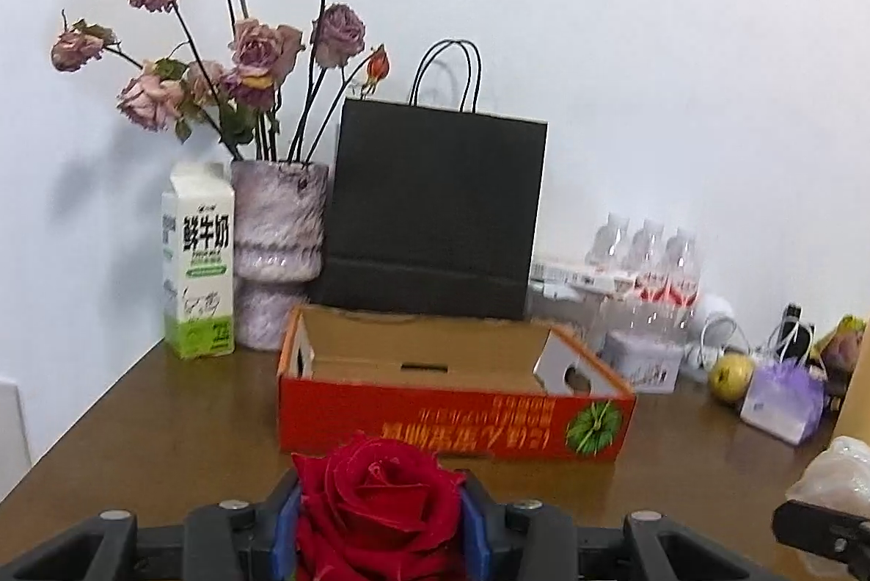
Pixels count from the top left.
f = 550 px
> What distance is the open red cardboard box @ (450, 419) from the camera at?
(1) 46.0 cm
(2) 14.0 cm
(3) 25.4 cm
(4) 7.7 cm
1
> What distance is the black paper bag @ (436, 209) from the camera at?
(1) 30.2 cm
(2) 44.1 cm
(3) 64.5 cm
3
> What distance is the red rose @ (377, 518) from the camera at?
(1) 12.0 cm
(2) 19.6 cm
1
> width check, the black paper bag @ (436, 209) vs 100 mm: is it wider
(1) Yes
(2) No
1
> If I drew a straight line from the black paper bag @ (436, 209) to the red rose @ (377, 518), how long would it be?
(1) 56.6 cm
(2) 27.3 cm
1
